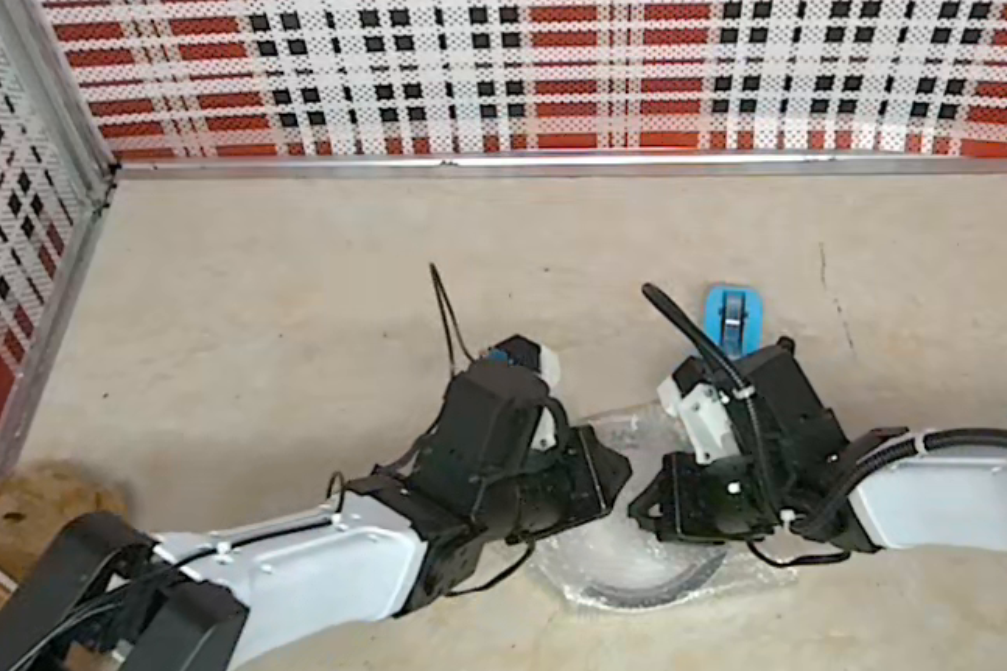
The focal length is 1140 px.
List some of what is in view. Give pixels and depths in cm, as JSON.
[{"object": "blue tape dispenser", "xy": [733, 318], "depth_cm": 104.6}]
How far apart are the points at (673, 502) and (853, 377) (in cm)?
28.9
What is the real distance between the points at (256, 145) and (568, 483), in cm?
65.3
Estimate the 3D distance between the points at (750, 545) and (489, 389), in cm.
26.9
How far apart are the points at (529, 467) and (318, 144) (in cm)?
61.7
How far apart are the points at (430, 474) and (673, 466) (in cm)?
21.6
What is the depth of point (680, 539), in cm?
86.8
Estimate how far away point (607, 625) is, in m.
0.910
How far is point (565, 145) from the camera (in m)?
1.284
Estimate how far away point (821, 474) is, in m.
0.741
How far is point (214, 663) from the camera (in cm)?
47.7
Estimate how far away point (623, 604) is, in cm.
89.5
